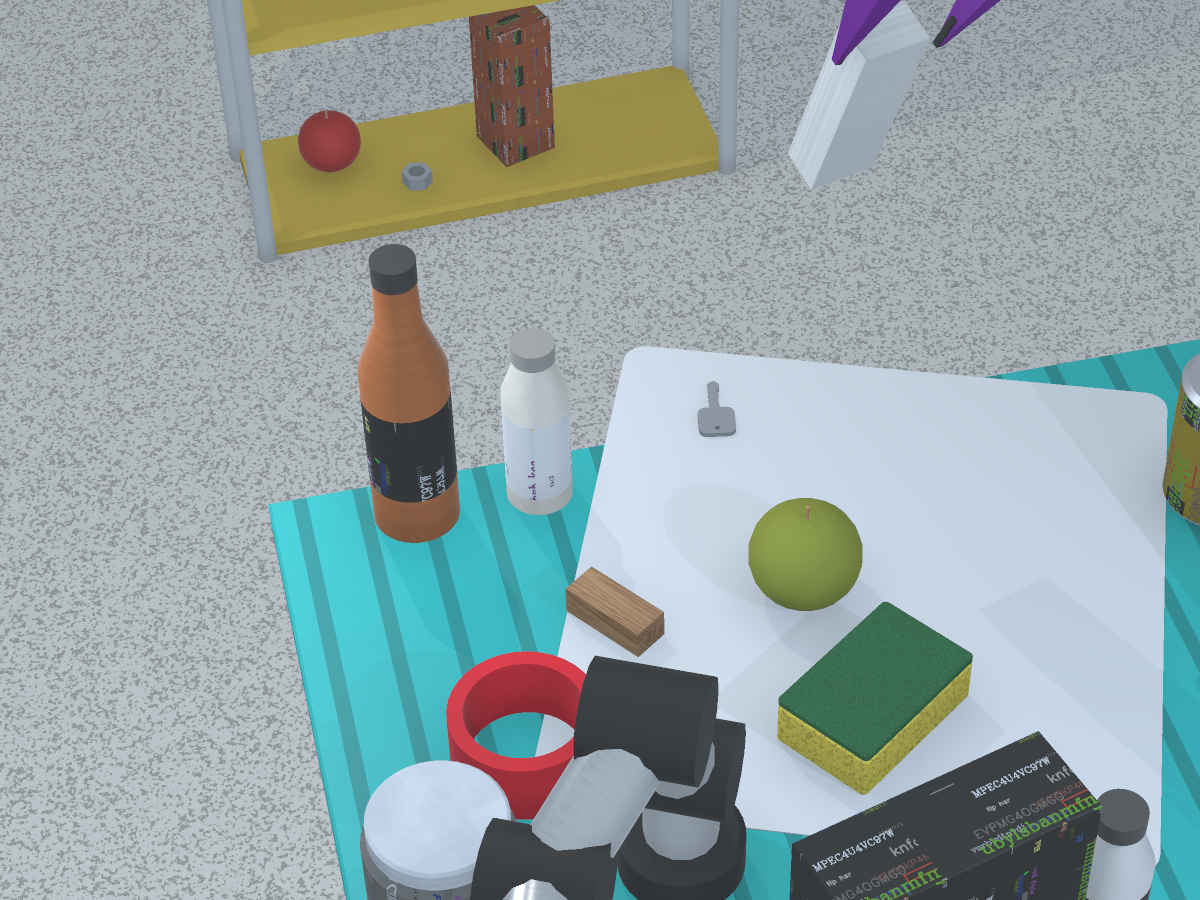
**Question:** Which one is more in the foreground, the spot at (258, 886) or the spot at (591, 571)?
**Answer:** the spot at (591, 571)

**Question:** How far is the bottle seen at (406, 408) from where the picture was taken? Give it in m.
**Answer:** approximately 1.76 metres

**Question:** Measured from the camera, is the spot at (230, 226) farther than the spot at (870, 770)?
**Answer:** yes

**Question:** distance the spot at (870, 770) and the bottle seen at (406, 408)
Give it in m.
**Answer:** approximately 0.38 metres

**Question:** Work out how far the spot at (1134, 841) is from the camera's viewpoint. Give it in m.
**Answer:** approximately 1.50 metres

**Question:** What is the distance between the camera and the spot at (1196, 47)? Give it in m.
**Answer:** approximately 3.47 metres

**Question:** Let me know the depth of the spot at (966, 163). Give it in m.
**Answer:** approximately 3.31 metres

